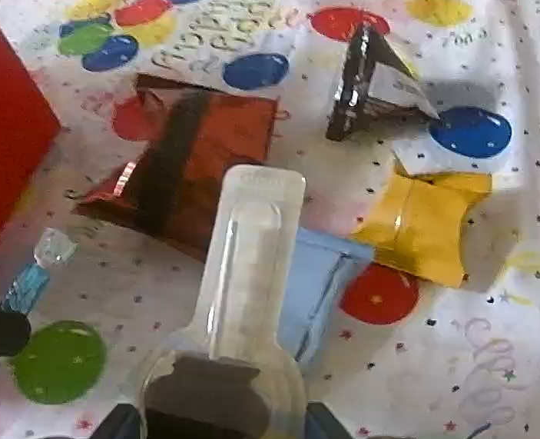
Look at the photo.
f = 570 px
Between the point at (273, 128) and the point at (89, 403), which is nearer the lens?
The point at (89, 403).
Quick one: depth of the point at (81, 275)?
About 11.4 inches.
How far apart are the point at (273, 128) and the point at (495, 156) in real space, point to point?
About 4.8 inches.
How far would I have to move to get from the point at (89, 403) to the point at (81, 275) in a straight line?
About 2.9 inches.
Depth reading at the point at (475, 93)?
About 12.3 inches.
Any idea how far the point at (475, 93) is from the point at (352, 113)?
About 3.1 inches.
What's the camera depth reading for the point at (495, 156)?
About 11.1 inches.
